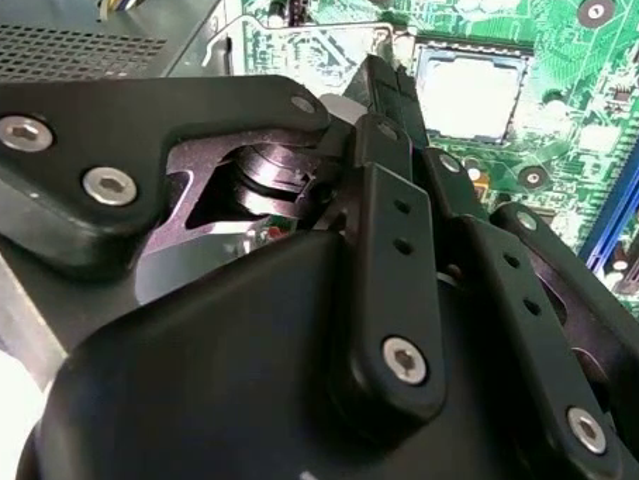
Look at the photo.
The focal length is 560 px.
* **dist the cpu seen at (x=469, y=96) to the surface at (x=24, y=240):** 173 millimeters.
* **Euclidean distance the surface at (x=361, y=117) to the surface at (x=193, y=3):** 110 millimeters.
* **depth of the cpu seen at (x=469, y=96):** 207 millimeters.
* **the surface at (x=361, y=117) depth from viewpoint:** 129 millimeters.
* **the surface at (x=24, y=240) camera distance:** 73 millimeters.
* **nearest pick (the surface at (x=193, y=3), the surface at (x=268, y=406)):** The surface at (x=268, y=406).
